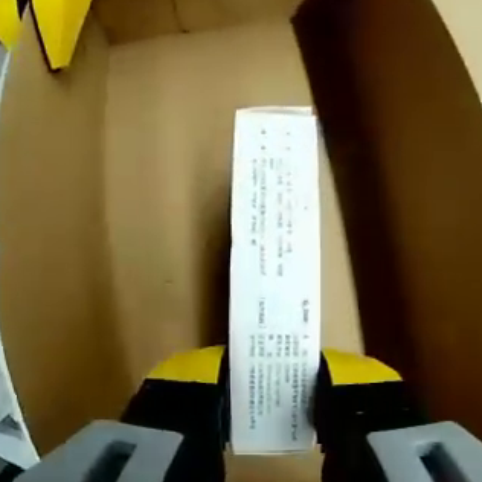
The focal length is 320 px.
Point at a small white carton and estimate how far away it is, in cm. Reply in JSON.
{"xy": [272, 261], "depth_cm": 9.5}
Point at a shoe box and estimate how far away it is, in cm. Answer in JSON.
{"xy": [52, 231], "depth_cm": 10.6}
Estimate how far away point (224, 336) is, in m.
0.15
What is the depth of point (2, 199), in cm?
7.6
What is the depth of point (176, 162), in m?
0.17
